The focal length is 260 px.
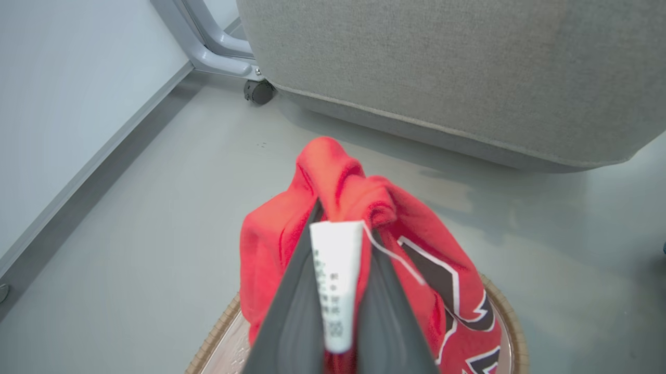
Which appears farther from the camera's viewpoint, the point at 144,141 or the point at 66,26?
the point at 144,141

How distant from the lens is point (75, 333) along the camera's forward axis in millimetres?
378

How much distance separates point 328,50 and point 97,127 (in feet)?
1.468

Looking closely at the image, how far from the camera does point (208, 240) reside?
430 millimetres

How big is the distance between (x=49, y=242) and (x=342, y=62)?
2.103ft

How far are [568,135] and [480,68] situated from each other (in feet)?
0.420

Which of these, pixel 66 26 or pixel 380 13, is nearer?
pixel 380 13

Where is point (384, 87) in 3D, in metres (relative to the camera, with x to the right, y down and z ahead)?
(0.068, -0.122, 0.332)

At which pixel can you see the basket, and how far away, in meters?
(512, 332), 0.197 meters

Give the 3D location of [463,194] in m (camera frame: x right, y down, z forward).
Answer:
(0.213, 0.022, 0.416)

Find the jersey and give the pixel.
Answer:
[443, 291]

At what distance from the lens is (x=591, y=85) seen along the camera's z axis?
0.735 ft

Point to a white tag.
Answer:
(336, 280)

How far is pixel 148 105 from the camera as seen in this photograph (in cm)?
52.3

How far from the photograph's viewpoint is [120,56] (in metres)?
0.451

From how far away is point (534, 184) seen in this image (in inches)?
16.06

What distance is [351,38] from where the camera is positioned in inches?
11.62

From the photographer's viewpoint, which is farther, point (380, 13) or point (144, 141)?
point (144, 141)

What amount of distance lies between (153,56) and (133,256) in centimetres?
39.3

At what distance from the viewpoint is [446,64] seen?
10.61 inches
